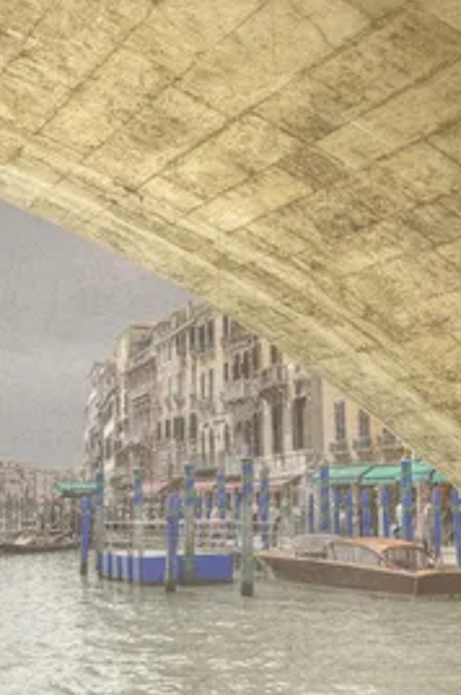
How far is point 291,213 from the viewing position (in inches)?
236

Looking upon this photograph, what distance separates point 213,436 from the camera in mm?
54708

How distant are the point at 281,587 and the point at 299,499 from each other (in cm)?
1535

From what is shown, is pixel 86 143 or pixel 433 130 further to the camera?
pixel 86 143

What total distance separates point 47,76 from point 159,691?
37.3 ft

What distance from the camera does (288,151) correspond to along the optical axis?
5.27 metres

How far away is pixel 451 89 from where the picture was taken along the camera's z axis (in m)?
4.38

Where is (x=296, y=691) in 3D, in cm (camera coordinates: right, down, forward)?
(94, 495, 1420)

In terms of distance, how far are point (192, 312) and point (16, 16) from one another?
53.6 m

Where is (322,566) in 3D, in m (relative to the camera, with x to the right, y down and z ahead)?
(2.58, 6.23, 28.22)

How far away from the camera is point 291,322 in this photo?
25.6ft

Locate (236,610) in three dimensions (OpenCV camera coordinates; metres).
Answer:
(0.14, 6.45, 24.13)

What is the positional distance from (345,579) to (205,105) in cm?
2377

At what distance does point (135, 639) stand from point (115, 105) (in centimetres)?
1647

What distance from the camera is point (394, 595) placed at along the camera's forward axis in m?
25.2

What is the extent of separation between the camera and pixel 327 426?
1686 inches

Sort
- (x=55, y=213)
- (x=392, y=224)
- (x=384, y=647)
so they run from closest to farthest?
(x=392, y=224), (x=55, y=213), (x=384, y=647)

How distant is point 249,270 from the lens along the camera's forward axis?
705cm

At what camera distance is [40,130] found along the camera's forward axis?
18.7 ft

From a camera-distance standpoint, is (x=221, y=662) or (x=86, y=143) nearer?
(x=86, y=143)

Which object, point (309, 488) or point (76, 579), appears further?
point (309, 488)

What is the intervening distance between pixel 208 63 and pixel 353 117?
0.74 meters

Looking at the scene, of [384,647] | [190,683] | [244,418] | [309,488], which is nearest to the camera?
[190,683]
